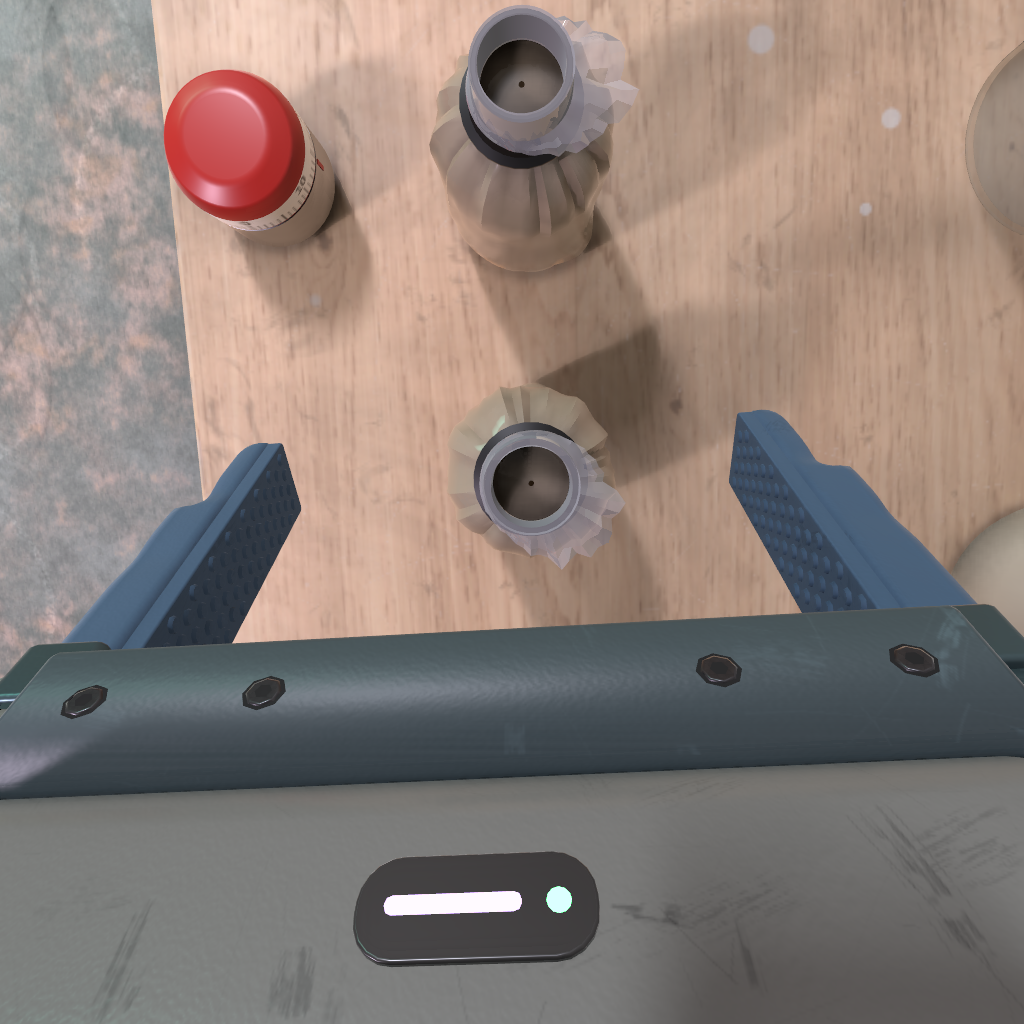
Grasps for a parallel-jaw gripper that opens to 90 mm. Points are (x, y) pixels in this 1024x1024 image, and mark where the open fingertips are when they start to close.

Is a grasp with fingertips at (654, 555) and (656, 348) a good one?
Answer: No

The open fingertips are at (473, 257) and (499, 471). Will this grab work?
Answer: No

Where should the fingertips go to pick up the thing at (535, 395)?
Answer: [[425, 490], [636, 454]]

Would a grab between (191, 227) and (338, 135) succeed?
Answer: Yes

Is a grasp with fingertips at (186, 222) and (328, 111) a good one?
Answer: Yes

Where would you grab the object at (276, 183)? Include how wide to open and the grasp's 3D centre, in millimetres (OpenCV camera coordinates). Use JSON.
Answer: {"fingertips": [[202, 235], [313, 94]], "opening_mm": 84, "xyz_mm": [-121, -164, 306]}

